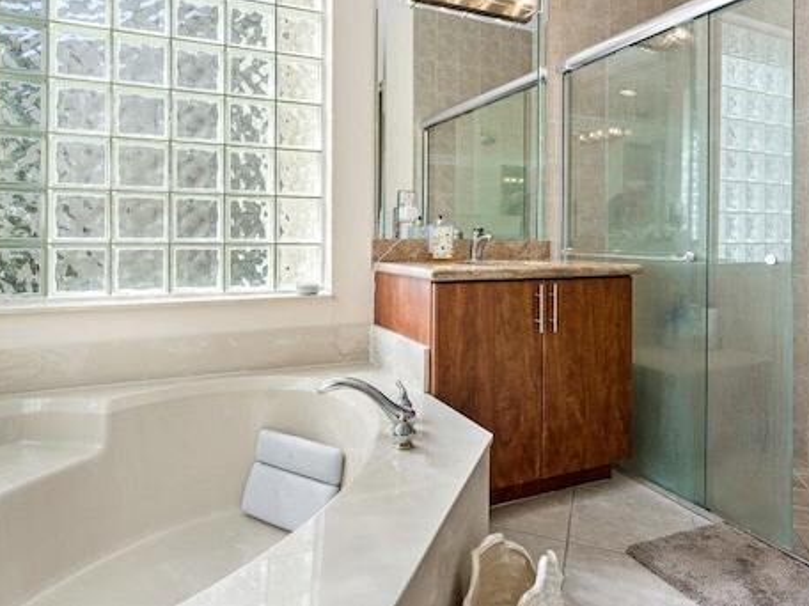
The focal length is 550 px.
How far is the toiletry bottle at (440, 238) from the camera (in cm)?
232.8
